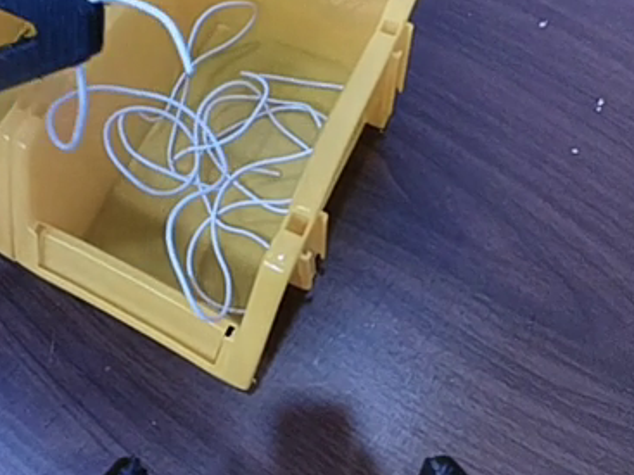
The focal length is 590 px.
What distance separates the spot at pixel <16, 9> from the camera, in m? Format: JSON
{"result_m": 0.122}
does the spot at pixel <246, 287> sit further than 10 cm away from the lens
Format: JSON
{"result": true}
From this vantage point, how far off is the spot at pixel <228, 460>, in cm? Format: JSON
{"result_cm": 24.2}
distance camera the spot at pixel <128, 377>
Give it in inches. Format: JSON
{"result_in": 10.0}
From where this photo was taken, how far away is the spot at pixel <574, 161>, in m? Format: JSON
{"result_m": 0.283}
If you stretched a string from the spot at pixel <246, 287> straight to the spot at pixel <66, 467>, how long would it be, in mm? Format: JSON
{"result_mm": 120}
